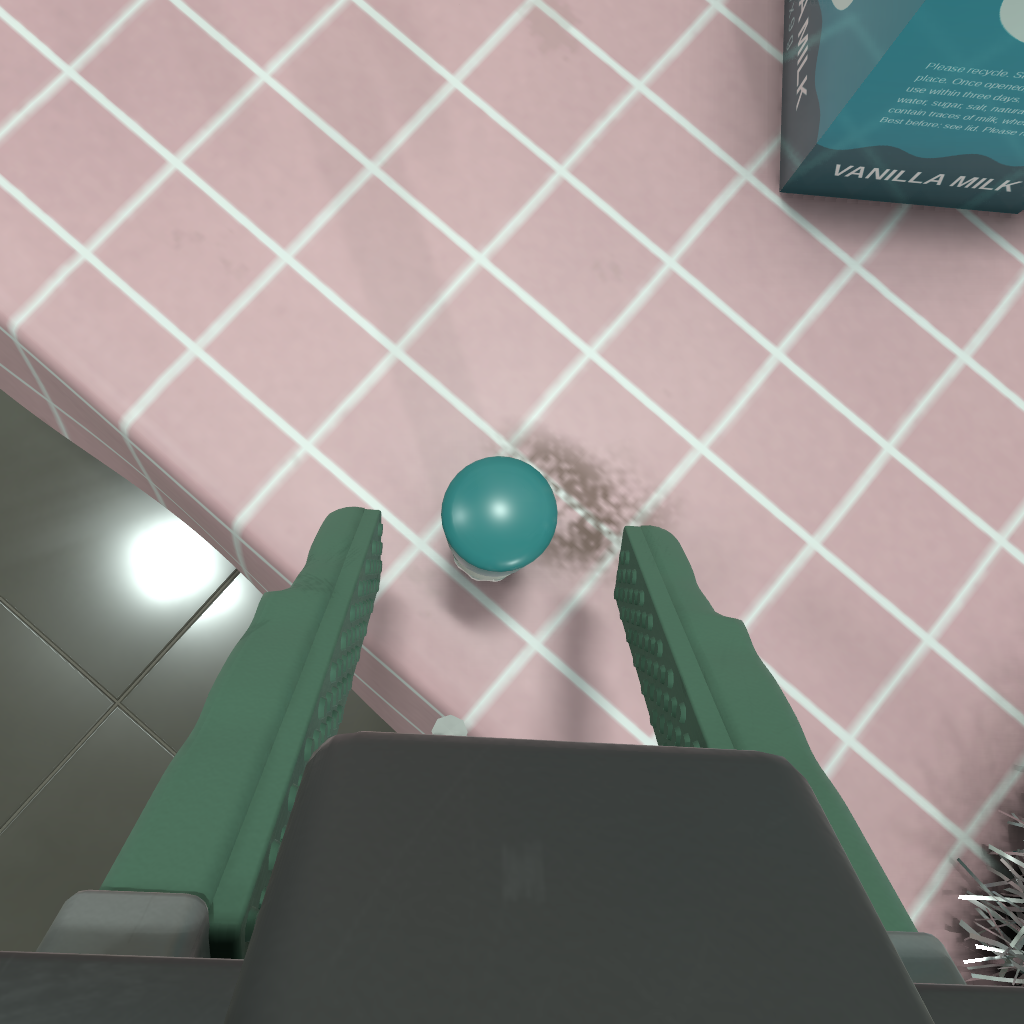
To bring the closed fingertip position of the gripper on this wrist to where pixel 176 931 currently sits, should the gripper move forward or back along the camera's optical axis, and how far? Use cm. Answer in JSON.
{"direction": "back", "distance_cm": 10.1}

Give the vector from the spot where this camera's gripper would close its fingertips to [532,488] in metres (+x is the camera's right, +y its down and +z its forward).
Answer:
(0.007, -0.014, -0.001)

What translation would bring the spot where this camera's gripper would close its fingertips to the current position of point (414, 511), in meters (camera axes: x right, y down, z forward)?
(-0.030, -0.009, 0.095)

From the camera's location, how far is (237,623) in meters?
0.986

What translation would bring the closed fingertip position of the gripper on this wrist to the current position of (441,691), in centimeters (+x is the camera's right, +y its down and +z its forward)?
(-2.1, 5.0, 8.9)

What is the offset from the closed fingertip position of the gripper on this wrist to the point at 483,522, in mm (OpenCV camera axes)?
(-4, -6, -2)

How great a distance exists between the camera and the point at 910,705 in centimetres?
26.5

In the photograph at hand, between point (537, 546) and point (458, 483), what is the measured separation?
2.1cm

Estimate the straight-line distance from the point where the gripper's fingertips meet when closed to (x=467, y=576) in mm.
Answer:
95

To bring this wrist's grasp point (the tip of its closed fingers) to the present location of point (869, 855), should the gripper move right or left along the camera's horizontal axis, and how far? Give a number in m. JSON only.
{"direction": "right", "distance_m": 0.041}

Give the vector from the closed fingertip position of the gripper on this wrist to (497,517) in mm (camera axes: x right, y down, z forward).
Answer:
(-1, -7, -2)

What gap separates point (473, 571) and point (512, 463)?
39mm

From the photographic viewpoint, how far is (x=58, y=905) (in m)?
0.939

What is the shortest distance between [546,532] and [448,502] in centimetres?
2.2

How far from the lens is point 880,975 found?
0.036 meters

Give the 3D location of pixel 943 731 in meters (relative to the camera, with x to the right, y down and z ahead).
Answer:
(0.144, 0.073, 0.265)

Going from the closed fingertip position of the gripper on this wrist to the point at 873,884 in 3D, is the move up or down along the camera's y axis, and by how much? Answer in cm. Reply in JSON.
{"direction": "down", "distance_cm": 3.0}

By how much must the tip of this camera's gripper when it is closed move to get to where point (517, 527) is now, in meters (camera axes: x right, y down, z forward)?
(0.004, -0.005, -0.002)

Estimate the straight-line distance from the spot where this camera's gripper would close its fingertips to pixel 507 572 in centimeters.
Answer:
0.9

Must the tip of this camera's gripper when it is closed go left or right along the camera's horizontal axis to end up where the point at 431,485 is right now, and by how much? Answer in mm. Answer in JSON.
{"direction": "left", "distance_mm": 24}
